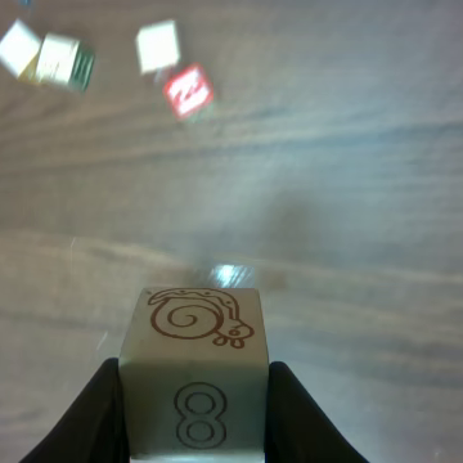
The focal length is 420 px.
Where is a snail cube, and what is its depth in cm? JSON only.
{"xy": [194, 347], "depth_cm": 8.5}
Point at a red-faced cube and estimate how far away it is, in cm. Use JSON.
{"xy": [189, 94], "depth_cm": 31.4}
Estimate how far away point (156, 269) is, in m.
0.360
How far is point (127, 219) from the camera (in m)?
0.362
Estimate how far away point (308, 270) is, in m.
0.336
